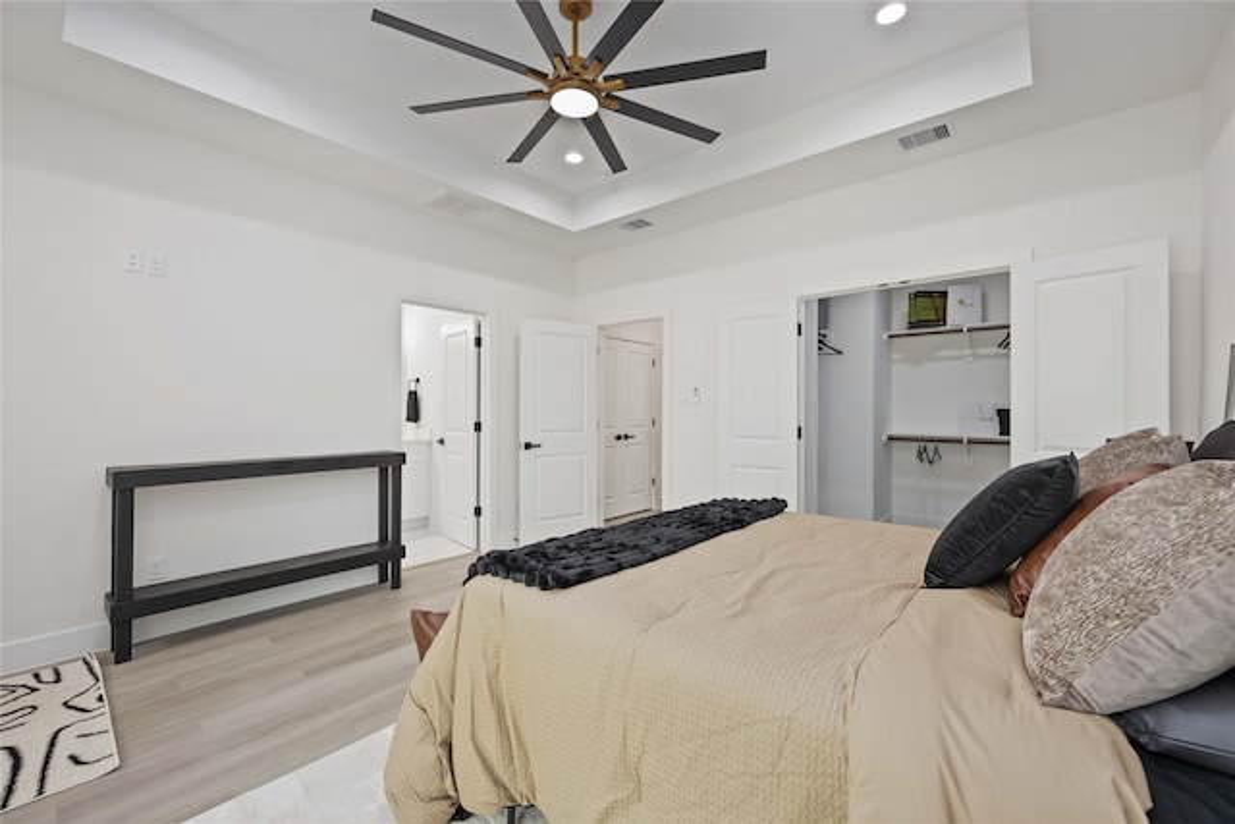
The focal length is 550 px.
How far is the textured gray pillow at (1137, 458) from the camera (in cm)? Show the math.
Opposite edges: (1077, 474), (1184, 440)
Physical span ≈ 36.3 cm
Apparent span = √((1184 - 1077)² + (474 - 440)²) = 112 px
Depth = focal length × physical span / apparent span = 550 × 36.3 / 112 = 178.3 cm
